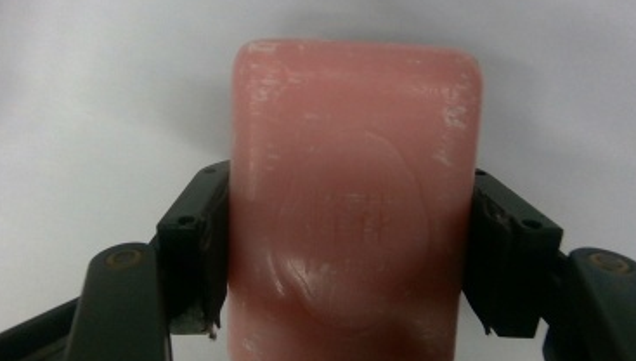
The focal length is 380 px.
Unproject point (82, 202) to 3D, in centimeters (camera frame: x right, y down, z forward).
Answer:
(-8.1, 0.7, 12.6)

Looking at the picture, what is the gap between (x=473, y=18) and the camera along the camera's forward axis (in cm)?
12.1

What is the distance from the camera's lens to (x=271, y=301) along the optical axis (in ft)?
0.241

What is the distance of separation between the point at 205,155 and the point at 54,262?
6.8cm

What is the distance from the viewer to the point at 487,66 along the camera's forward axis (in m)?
0.125

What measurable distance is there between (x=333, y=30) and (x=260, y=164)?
6.9cm

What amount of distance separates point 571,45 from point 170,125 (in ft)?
0.441

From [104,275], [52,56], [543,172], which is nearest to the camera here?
[104,275]

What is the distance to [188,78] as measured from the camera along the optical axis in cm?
11.9

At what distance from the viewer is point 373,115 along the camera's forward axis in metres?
0.068

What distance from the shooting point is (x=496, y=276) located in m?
0.068

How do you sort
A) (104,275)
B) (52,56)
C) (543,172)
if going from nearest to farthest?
(104,275) < (52,56) < (543,172)

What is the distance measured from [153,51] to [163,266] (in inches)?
3.18

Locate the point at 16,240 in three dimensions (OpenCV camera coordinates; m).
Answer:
(-0.106, 0.021, 0.127)

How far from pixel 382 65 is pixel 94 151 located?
0.337 ft

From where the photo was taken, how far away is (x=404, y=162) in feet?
0.227

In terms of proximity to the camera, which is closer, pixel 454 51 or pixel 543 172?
pixel 454 51

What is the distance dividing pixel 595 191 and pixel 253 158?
0.130m

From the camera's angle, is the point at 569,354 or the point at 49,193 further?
the point at 49,193

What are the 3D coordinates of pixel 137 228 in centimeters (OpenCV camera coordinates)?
(-6.3, 1.7, 12.9)

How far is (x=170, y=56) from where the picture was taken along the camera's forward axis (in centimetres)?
11.7

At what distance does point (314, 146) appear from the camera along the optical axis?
6.9 centimetres

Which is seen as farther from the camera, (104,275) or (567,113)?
(567,113)
